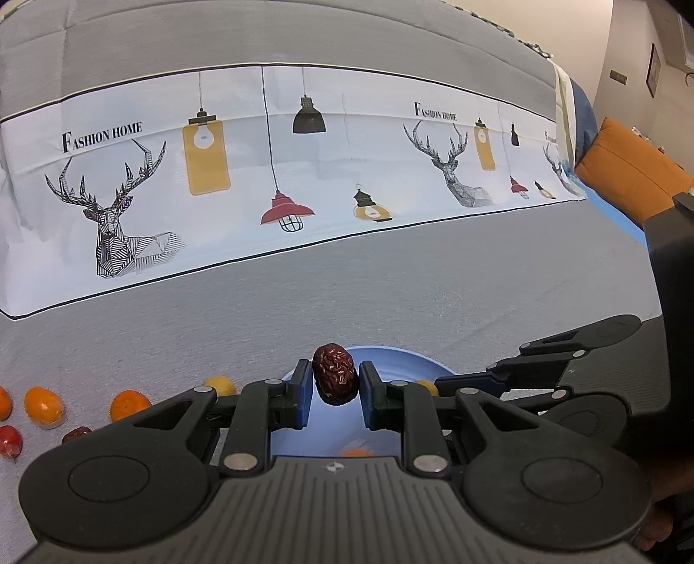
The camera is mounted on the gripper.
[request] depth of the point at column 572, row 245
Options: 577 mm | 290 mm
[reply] 577 mm
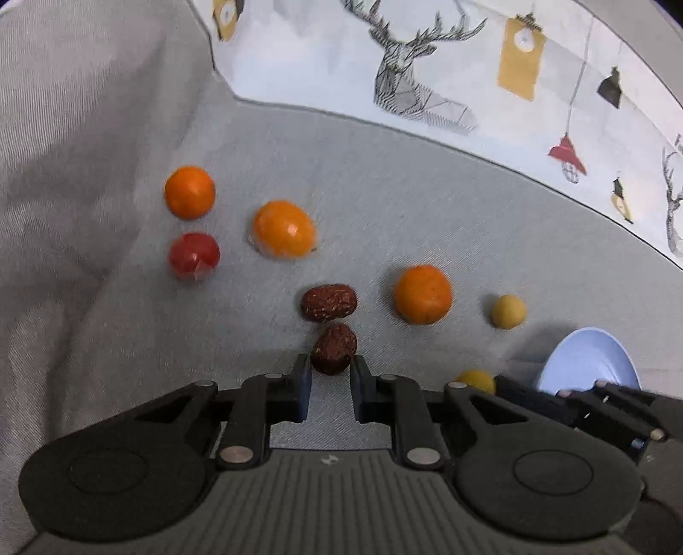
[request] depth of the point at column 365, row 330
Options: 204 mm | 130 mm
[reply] 204 mm
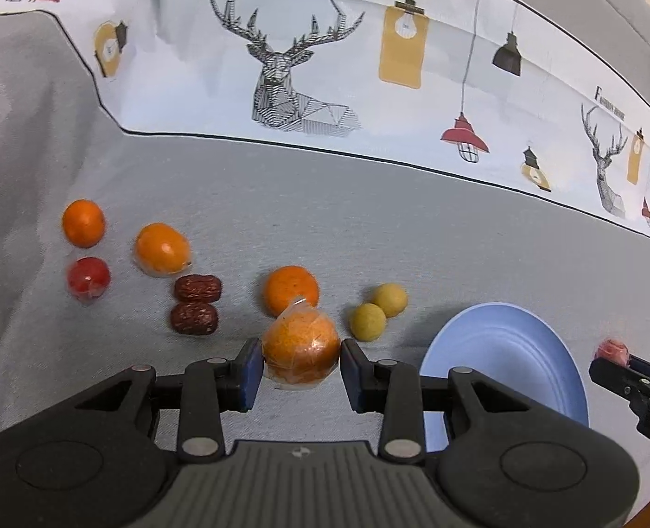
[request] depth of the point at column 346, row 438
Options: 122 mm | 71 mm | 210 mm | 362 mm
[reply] 210 mm
